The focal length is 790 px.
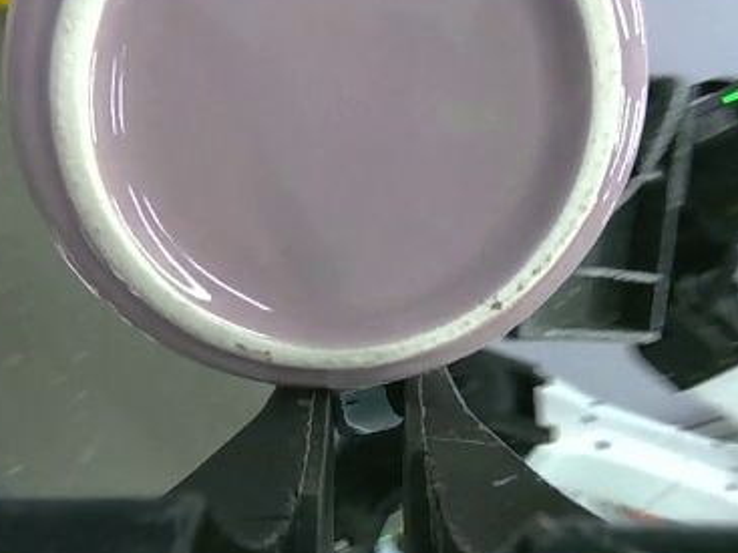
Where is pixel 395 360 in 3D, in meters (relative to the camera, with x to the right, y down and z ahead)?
(0.004, 0.011, 0.107)

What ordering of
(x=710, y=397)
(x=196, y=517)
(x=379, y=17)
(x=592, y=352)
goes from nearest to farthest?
(x=196, y=517) → (x=379, y=17) → (x=710, y=397) → (x=592, y=352)

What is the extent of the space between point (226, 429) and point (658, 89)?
0.339m

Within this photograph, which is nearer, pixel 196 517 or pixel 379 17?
pixel 196 517

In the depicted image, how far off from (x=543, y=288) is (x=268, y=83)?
44 millimetres

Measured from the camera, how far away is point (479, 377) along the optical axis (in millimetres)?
517

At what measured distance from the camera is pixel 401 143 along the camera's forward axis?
0.321ft

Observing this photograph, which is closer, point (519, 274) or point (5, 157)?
point (519, 274)

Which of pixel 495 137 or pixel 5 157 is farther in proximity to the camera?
pixel 5 157

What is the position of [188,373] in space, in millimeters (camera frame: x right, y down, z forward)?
(-115, 61, 499)

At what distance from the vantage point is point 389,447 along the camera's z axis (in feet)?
1.841

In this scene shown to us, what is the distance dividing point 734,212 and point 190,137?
332 millimetres

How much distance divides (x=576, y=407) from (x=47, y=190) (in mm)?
486

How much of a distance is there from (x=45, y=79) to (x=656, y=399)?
0.868 m

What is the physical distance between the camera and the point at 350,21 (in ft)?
0.302

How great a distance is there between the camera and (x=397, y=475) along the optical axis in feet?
1.835

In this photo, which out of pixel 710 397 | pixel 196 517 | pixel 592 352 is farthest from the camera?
pixel 592 352

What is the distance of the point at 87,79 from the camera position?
88mm

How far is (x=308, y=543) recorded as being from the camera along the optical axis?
78mm

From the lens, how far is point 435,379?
0.397 feet

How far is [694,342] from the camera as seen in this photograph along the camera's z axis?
0.404 metres

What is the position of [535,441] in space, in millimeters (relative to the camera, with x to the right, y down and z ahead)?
(107, 105, 505)

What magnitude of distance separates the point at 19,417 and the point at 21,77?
34.9 centimetres
